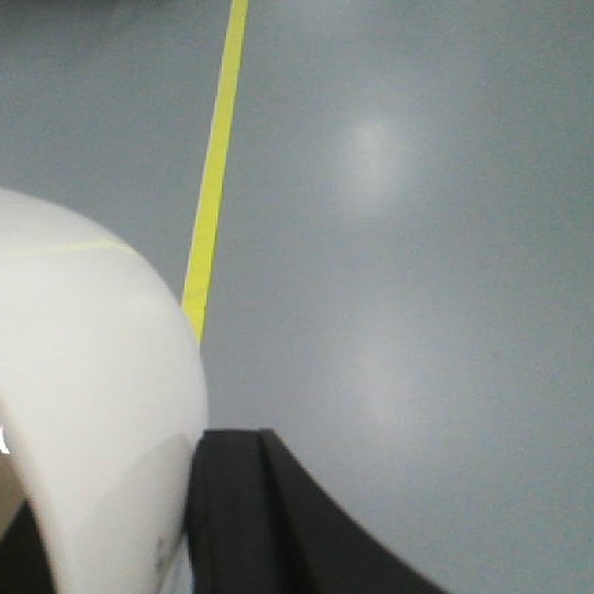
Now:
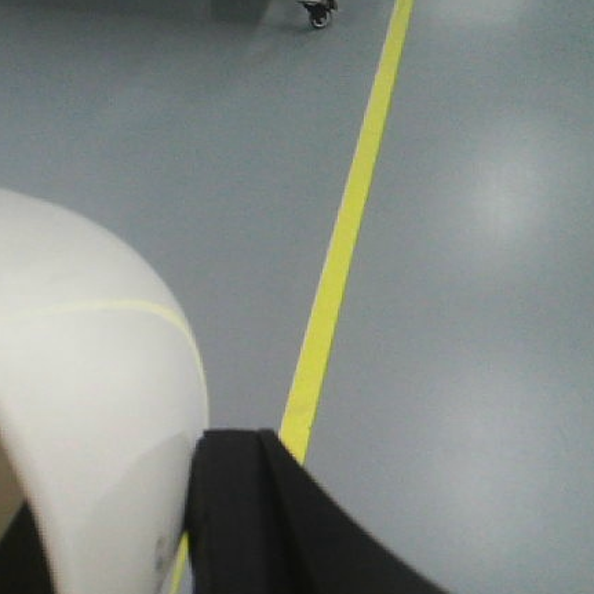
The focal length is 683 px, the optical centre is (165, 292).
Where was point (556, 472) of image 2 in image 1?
[438, 342]
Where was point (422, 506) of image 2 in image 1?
[334, 388]
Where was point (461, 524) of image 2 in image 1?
[367, 396]
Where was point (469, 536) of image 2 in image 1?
[375, 405]
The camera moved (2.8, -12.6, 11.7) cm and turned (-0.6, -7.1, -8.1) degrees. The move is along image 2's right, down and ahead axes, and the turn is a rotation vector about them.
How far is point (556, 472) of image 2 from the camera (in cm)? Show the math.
In image 1: (438, 342)
Lens distortion: small
With the camera's turn undone = (438, 342) rotated by (0.6, 7.1, 8.1) degrees = (531, 384)
Shift in y = 384 − 472 = -88 px
Pixels from centre = 384 − 292 = 92 px
Depth = (focal length × move down − pixels from centre × move ahead) / shift = (683 × (-12.6) − 92 × 11.7) / (-88) = (-8605.8 − 1076.4) / (-88) = -9682.2 / (-88) = 110.0 cm
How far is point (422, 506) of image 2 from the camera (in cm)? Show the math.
In image 1: (334, 388)
Lens distortion: small
With the camera's turn undone = (334, 388) rotated by (0.6, 7.1, 8.1) degrees = (411, 414)
Shift in y = 414 − 506 = -92 px
Pixels from centre = 414 − 292 = 122 px
Depth = (focal length × move down − pixels from centre × move ahead) / shift = (683 × (-12.6) − 122 × 11.7) / (-92) = (-8605.8 − 1427.4) / (-92) = -10033.2 / (-92) = 109.1 cm
